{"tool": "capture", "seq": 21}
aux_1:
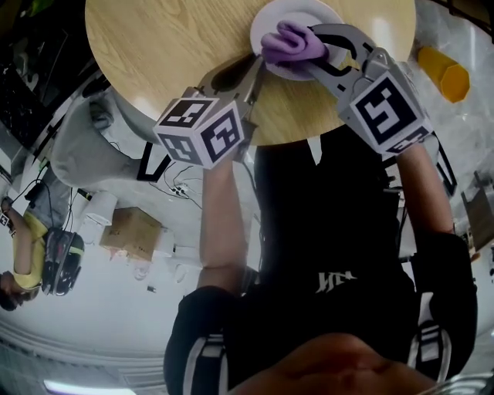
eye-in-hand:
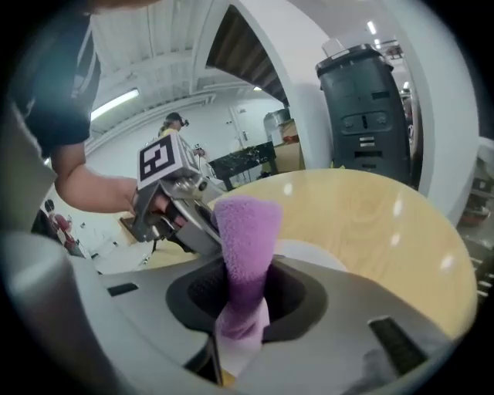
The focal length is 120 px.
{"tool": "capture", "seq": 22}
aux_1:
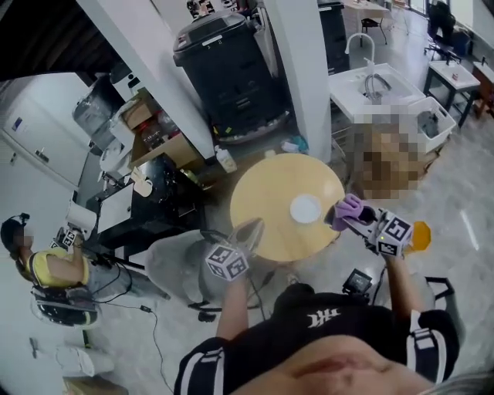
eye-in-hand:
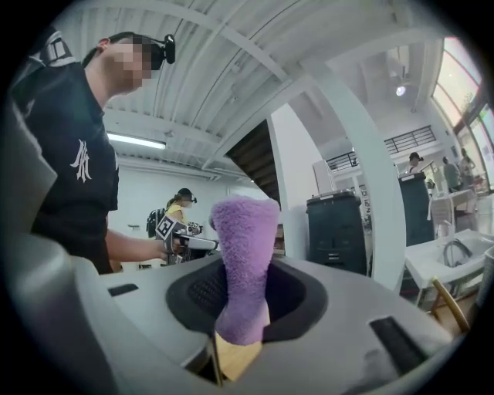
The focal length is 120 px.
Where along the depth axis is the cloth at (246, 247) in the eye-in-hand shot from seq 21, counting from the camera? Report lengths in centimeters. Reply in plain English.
About 7cm.
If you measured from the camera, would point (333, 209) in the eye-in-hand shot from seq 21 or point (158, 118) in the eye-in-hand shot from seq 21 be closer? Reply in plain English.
Closer: point (333, 209) in the eye-in-hand shot from seq 21
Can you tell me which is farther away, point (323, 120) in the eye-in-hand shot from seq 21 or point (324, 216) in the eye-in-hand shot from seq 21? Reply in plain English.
That would be point (323, 120) in the eye-in-hand shot from seq 21.
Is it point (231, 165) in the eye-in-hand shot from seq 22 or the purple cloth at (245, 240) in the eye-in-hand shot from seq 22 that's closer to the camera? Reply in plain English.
The purple cloth at (245, 240) in the eye-in-hand shot from seq 22 is closest.
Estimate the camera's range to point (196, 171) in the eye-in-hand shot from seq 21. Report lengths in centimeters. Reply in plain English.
Its depth is about 17cm.
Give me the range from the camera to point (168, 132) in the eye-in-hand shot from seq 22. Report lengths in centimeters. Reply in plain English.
I'd estimate 150cm.
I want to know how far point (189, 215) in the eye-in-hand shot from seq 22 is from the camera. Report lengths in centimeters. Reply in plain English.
The depth is 316cm.
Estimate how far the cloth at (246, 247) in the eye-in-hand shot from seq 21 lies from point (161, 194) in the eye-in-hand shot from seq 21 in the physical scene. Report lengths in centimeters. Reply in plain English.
I'd say 12cm.
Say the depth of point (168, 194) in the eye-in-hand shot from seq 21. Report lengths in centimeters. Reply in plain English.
Its depth is about 12cm.
